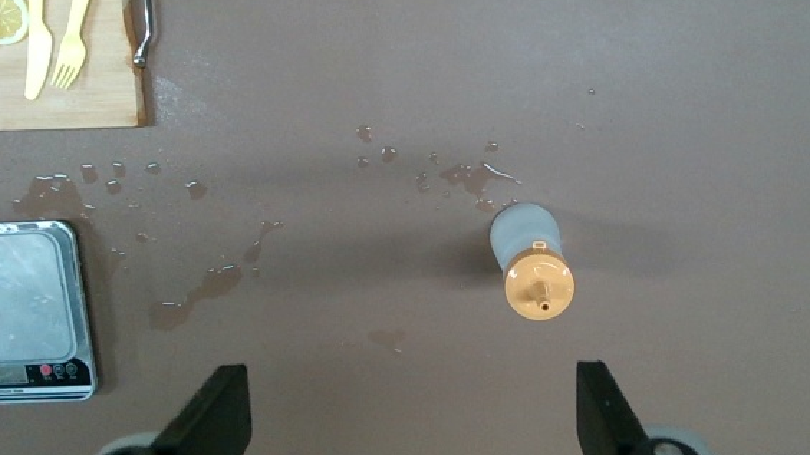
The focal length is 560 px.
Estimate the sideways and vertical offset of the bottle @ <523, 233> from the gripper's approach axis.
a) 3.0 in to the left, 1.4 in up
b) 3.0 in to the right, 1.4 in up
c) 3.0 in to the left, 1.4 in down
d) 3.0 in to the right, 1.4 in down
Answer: d
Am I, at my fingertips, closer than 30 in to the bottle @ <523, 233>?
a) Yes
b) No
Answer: a
